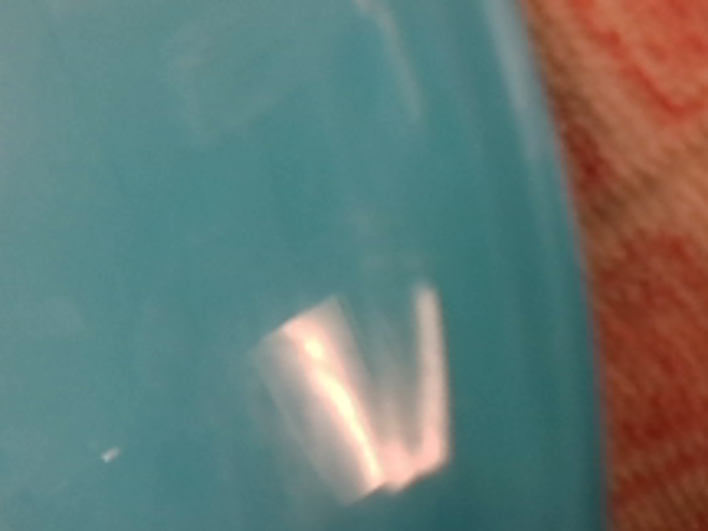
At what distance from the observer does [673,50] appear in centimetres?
6.8

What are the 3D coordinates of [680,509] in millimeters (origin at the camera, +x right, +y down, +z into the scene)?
(24, 18, 73)

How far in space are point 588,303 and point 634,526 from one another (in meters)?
0.02

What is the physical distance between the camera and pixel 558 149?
0.237 feet

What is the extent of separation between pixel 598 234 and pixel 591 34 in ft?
0.05

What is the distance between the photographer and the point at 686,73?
0.07 metres

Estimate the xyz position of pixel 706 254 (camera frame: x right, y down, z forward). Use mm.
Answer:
(25, -1, 70)

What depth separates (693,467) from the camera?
72 millimetres

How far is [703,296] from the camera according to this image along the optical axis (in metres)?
0.07

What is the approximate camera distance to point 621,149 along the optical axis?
0.233 feet

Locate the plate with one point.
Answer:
[188,299]

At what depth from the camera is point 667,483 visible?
0.07 metres

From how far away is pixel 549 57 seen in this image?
7.2cm
